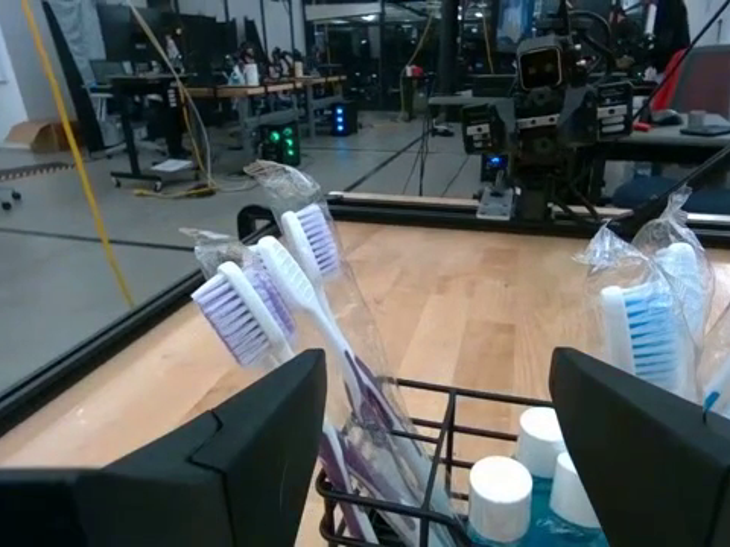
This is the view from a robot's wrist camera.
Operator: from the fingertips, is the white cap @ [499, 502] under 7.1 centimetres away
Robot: nope
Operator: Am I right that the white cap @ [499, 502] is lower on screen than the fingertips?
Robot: yep
